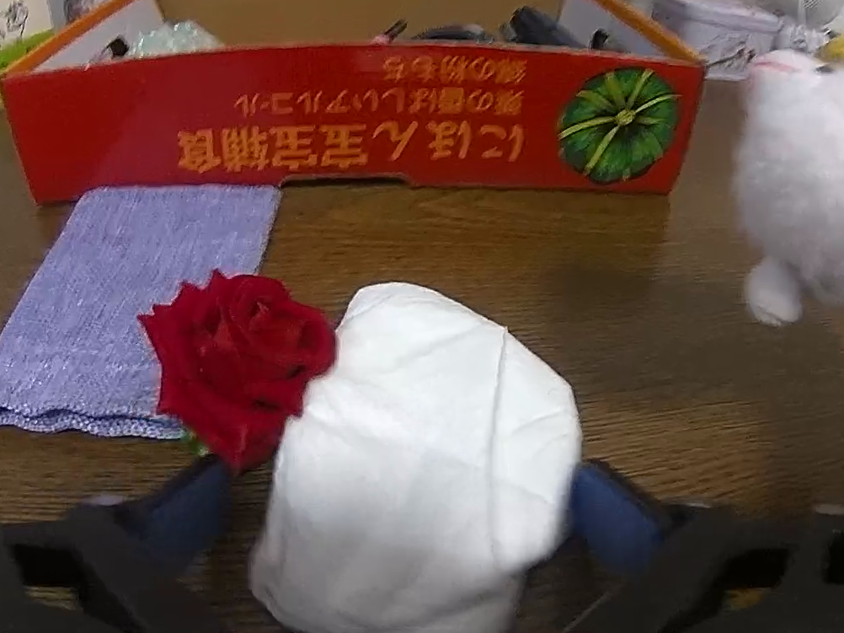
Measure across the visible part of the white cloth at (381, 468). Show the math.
Actual span: about 6.8 cm
Edge pixels: (289, 421), (549, 555)
Apparent span = sqrt((549 - 289)^2 + (555 - 421)^2) = 292 px
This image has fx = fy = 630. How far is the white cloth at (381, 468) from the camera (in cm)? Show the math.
Distance = focal length * actual span / apparent span = 630 * 6.8 / 292 = 14.7 cm
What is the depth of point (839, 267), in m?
0.10
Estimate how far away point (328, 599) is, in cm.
12.4
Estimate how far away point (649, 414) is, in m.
0.19
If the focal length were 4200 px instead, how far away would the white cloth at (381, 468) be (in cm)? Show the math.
Distance = focal length * actual span / apparent span = 4200 * 6.8 / 292 = 97.8 cm
